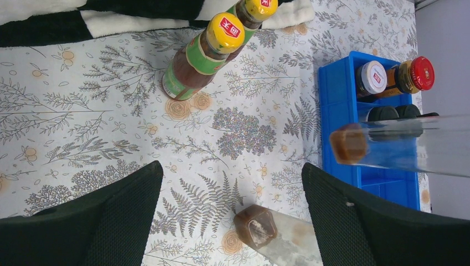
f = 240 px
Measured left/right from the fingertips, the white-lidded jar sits 9.8 inches right.
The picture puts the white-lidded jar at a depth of 17.0 inches.
